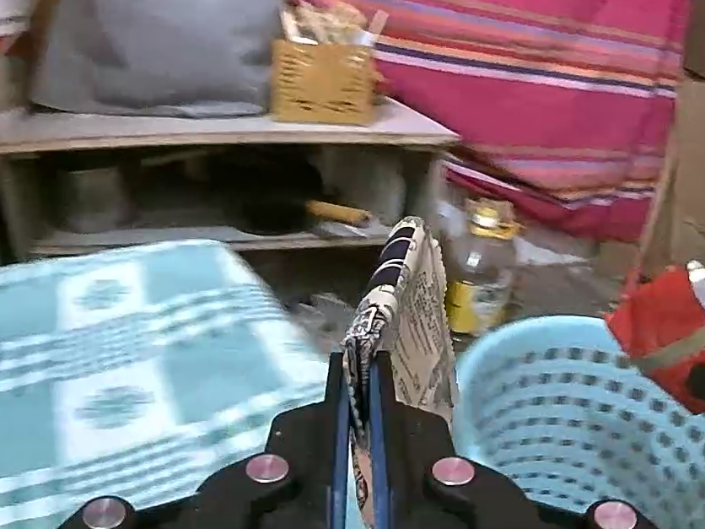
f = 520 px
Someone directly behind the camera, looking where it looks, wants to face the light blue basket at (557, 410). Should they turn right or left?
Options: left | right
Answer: right
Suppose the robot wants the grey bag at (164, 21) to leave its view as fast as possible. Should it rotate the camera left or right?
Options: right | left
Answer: right
